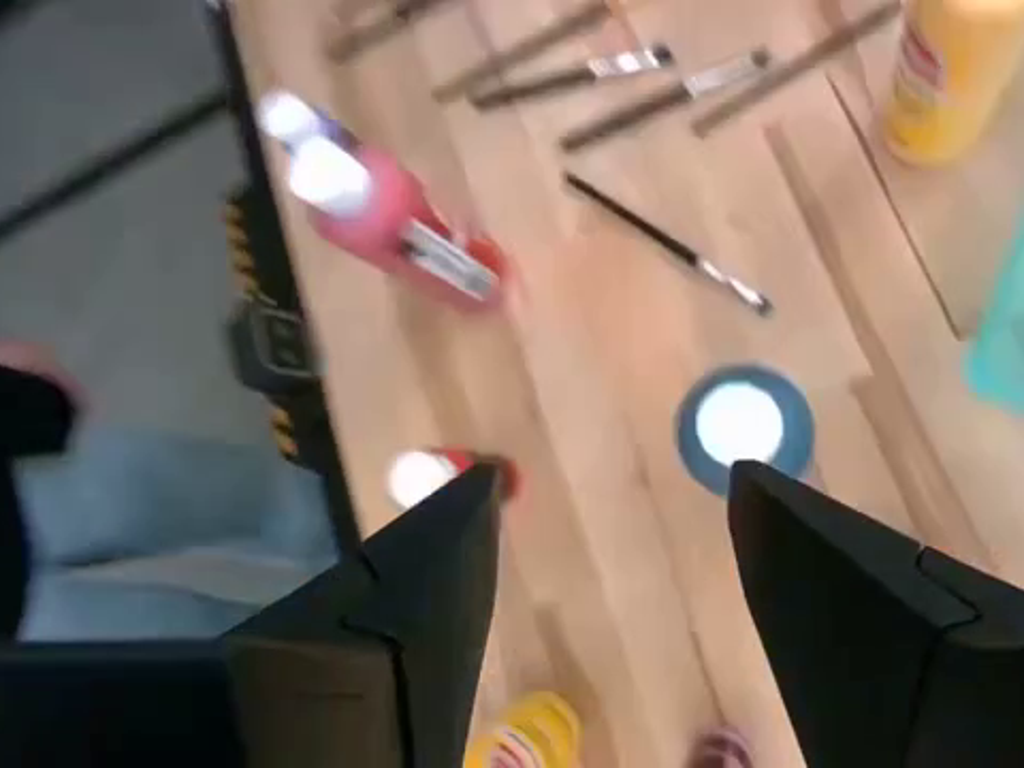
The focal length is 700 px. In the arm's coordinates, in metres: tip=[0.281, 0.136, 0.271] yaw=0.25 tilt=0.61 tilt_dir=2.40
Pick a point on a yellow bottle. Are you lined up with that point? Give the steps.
Yellow bottle: at (967, 35)
Going straight down, the gripper lands at: (771, 485)
Gap right in the picture ≈ 0.086 m
Gap up in the picture ≈ 0.170 m
Picture right, in the arm's axes = (cos(yaw), sin(yaw)) = (cos(0.25), sin(0.25)) = (0.969, 0.247)
Picture up, in the arm's axes = (-sin(yaw), cos(yaw)) = (-0.247, 0.969)
Move = gap right * picture right + gap up * picture up = 0.086 * (0.969, 0.247) + 0.170 * (-0.247, 0.969) = (0.041, 0.186) m
Target = tip + move = (0.281, 0.136) + (0.041, 0.186) = (0.322, 0.322) m
Length of the move = sqrt(0.041^2 + 0.186^2) = 0.190 m
Lined up (within 0.02 m)? 0.190 >= 0.02, so no
